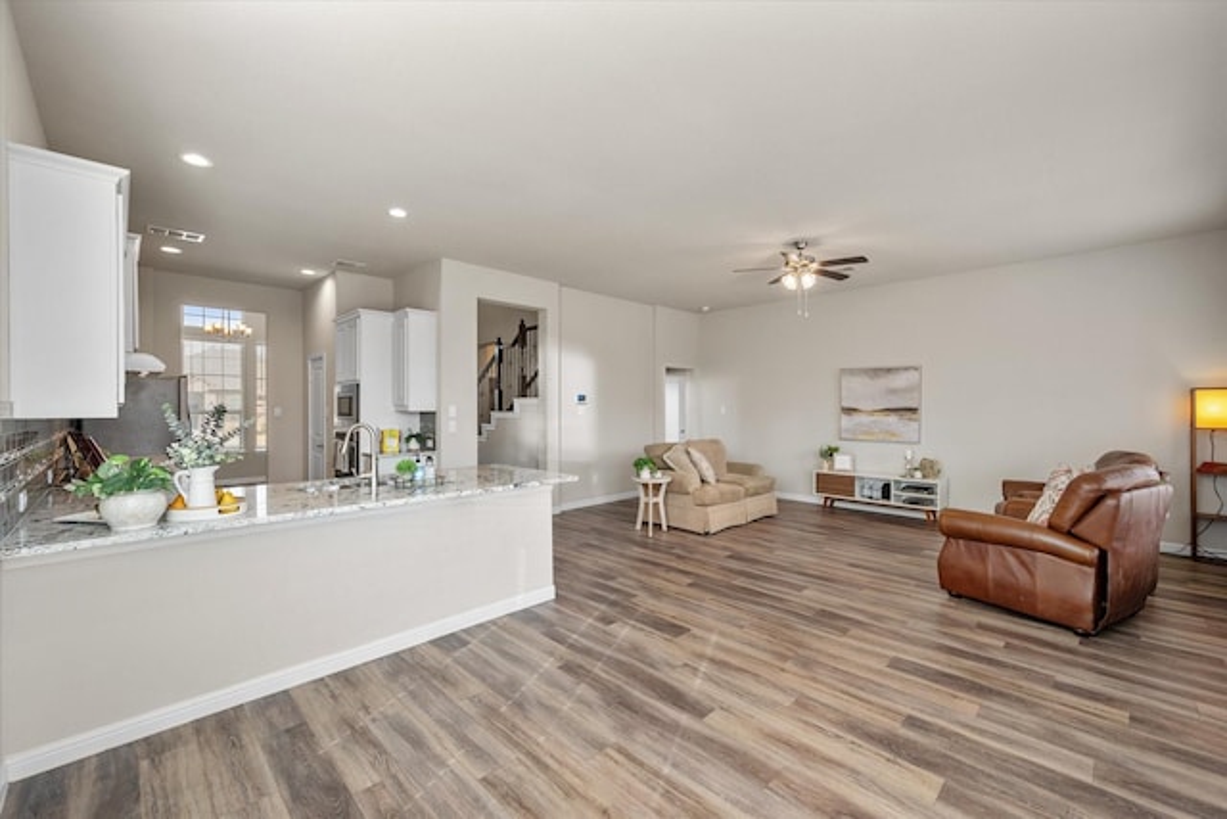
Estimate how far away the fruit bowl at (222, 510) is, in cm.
251.8
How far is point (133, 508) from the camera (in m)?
2.299
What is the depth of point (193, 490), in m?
2.525
